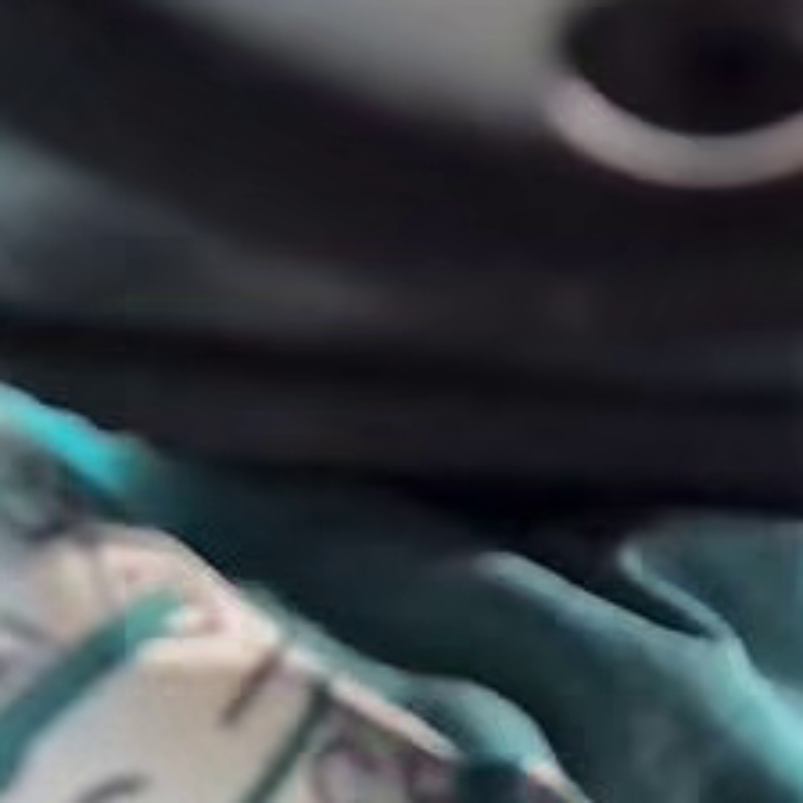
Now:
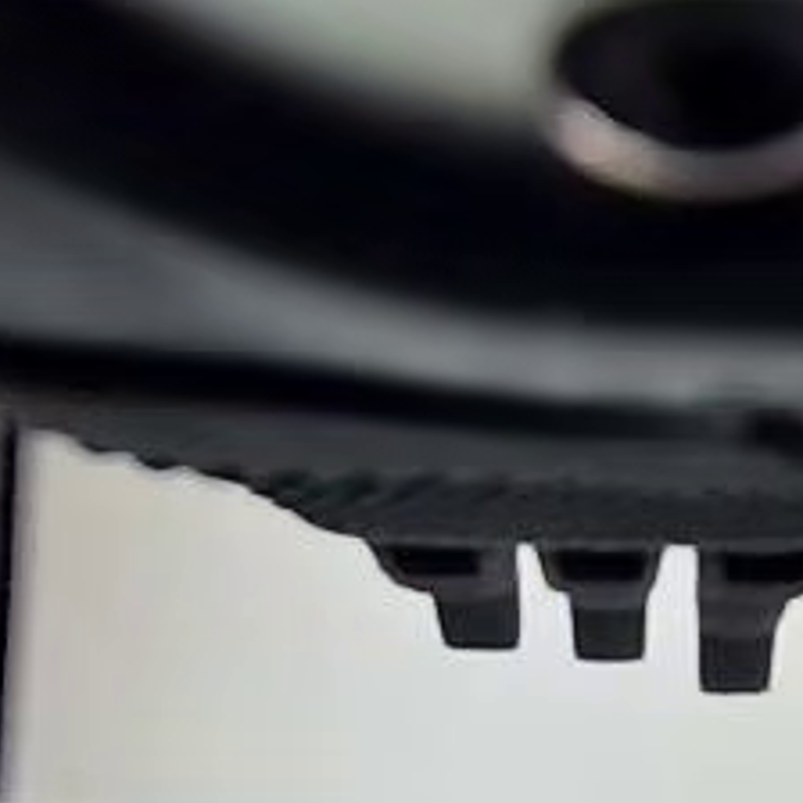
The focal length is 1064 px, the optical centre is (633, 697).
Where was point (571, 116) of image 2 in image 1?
moved
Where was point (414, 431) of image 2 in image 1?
on the gripper
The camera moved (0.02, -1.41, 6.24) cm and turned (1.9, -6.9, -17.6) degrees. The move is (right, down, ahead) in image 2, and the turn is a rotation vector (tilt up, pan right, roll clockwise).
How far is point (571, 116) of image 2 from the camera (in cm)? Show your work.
Same point in image 1: it moved, so can't triangulate
Depth by eye ~ 4.3 cm
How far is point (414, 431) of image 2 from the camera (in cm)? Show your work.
Same point in image 1: it moves with the camera, so can't triangulate
Depth by eye ~ 5.4 cm
